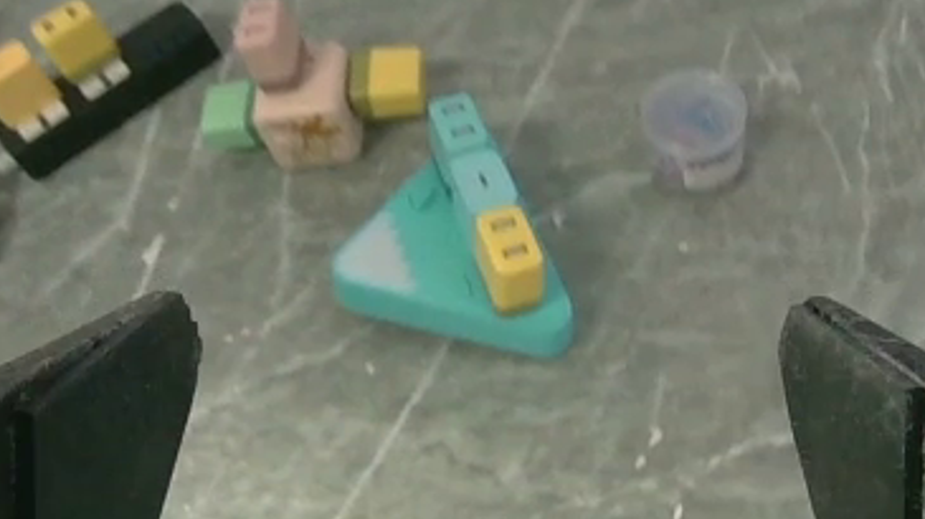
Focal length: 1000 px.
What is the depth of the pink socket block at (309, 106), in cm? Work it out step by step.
True size ≈ 5.7 cm
Edges: (255, 116), (348, 100)
Size in the image = √((348 - 255)² + (116 - 100)²) = 94 px
Depth = focal length · true size / size in the image = 1000 · 5.7 / 94 = 60.6 cm
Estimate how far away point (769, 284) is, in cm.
55.4
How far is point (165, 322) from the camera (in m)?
0.141
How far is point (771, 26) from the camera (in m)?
0.659
